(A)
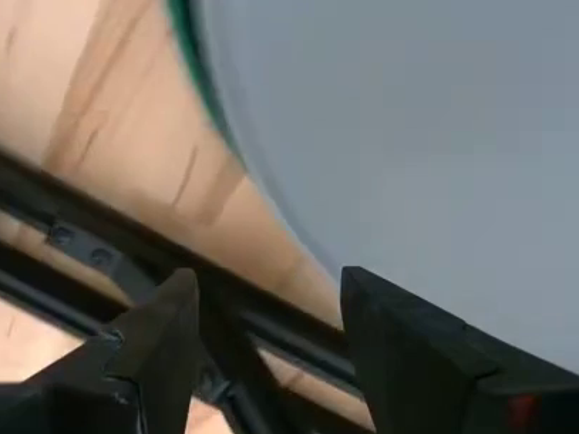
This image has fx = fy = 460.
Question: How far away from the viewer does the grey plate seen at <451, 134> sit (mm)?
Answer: 192 millimetres

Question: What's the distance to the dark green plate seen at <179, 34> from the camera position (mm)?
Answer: 176 millimetres

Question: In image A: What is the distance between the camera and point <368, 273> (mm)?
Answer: 103 millimetres

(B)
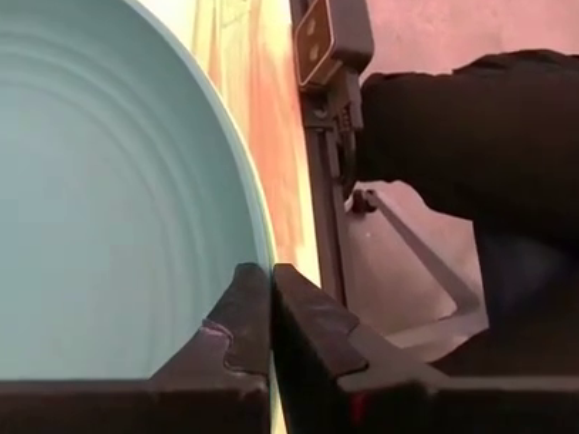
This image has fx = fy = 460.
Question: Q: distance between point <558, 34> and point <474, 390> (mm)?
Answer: 2083 millimetres

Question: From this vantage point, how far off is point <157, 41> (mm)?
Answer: 138 millimetres

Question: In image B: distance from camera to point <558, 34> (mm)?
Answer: 1773 millimetres

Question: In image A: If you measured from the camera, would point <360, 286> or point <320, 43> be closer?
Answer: point <360, 286>

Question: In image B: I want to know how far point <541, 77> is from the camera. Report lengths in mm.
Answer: 611 millimetres

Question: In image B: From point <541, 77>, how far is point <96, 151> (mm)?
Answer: 612 millimetres

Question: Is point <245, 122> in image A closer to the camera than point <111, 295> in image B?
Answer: no

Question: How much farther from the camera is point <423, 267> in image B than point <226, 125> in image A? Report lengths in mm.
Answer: 1027 millimetres

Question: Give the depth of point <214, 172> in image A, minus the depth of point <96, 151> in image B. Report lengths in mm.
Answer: 52 millimetres

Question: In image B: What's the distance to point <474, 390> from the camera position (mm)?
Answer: 38 millimetres

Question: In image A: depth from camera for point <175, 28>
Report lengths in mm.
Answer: 175 millimetres

